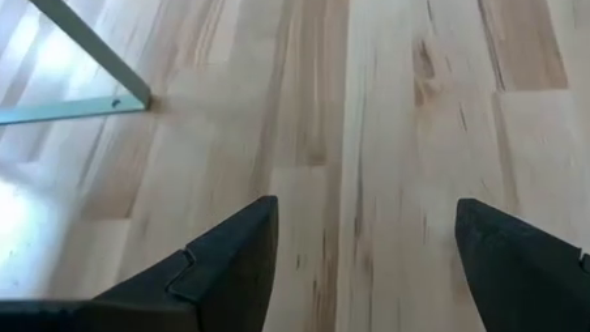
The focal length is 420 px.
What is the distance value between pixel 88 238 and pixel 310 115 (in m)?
0.160

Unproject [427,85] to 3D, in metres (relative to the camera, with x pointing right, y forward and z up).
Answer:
(0.084, 0.259, 0.051)

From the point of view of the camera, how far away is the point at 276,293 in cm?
22.8

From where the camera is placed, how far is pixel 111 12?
1.268ft

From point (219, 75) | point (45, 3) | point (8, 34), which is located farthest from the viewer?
point (8, 34)

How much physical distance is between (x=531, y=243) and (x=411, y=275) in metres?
0.143

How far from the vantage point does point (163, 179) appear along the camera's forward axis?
284 mm

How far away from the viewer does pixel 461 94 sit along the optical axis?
24.9 cm

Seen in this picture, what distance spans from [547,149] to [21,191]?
344mm

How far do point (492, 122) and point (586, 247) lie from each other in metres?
0.082

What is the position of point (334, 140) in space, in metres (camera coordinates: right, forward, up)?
(0.025, 0.260, 0.016)

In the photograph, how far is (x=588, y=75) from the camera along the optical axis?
23.0 cm

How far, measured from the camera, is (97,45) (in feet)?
0.878

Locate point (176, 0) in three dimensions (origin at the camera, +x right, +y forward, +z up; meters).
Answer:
(-0.101, 0.370, 0.143)

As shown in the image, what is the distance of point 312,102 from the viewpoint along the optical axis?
0.914 feet

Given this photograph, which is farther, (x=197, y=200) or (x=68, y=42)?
(x=68, y=42)

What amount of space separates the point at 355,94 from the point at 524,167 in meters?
0.110

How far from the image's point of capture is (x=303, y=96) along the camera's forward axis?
0.928 feet

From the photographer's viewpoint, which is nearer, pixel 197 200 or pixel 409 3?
pixel 197 200

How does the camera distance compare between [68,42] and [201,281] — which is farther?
[68,42]

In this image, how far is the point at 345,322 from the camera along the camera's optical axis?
0.691 feet

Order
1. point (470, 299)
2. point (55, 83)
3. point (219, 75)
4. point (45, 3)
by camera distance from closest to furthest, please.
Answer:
point (470, 299)
point (45, 3)
point (219, 75)
point (55, 83)

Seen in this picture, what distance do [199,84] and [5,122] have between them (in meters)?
0.163
